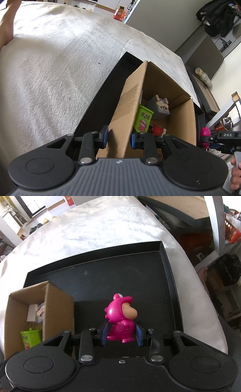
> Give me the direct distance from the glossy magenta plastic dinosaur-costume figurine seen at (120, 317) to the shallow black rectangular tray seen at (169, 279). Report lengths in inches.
5.6 inches
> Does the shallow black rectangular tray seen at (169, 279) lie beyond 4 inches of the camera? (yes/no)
yes
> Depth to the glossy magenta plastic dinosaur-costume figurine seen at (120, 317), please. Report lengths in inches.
4.7 inches
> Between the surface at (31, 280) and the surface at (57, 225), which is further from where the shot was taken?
the surface at (57, 225)
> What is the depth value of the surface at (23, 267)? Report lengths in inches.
14.7 inches
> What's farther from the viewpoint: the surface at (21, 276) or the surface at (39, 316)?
the surface at (21, 276)
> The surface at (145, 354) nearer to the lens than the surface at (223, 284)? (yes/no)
yes
